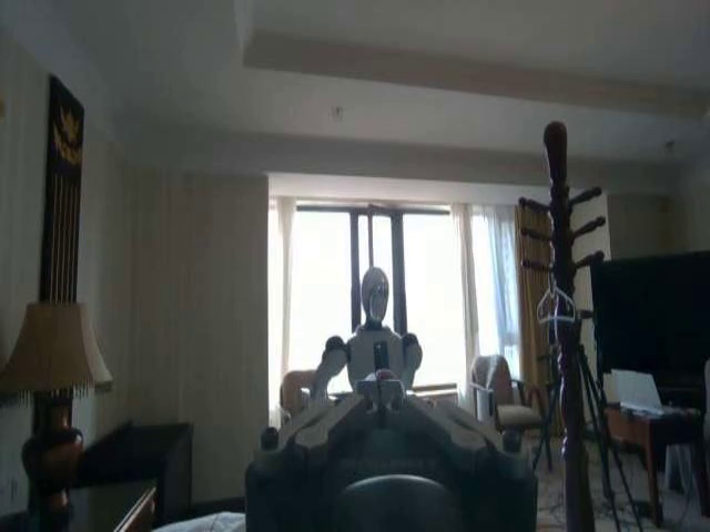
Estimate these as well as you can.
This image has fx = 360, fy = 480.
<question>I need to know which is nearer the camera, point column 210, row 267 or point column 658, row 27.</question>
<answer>point column 658, row 27</answer>
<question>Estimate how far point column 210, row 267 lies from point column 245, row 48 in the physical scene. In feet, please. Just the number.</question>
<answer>5.0</answer>
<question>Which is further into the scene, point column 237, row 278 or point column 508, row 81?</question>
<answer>point column 237, row 278</answer>
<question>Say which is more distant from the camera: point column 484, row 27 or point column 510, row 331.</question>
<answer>point column 510, row 331</answer>
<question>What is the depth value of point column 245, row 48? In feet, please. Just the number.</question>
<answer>7.7</answer>
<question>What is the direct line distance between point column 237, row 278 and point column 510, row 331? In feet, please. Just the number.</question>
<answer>11.9</answer>
